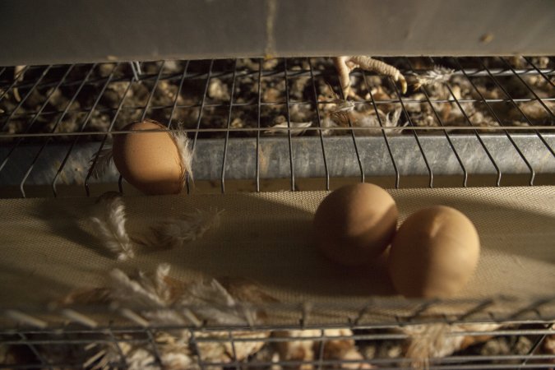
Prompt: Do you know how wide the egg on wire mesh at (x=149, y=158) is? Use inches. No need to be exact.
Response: Best guess: 2in.

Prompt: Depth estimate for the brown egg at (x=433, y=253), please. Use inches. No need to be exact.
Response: 11in from the camera.

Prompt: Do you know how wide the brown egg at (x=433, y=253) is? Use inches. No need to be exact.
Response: About 2in across.

